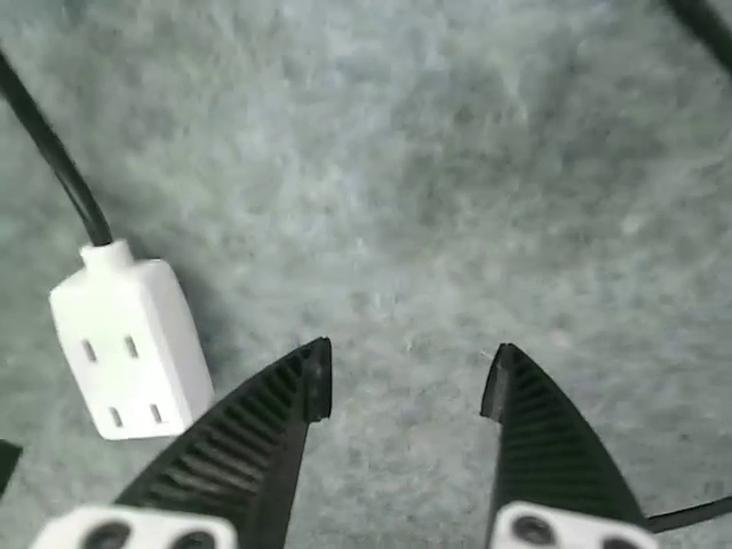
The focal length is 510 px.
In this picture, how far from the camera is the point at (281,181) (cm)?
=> approximately 13.9 centimetres
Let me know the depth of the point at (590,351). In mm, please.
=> approximately 161 millimetres
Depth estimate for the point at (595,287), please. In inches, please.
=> approximately 6.0 inches
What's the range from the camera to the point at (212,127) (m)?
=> approximately 0.133 metres
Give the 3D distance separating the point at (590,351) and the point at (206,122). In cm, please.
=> approximately 13.0 centimetres
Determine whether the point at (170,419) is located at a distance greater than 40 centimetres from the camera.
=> no
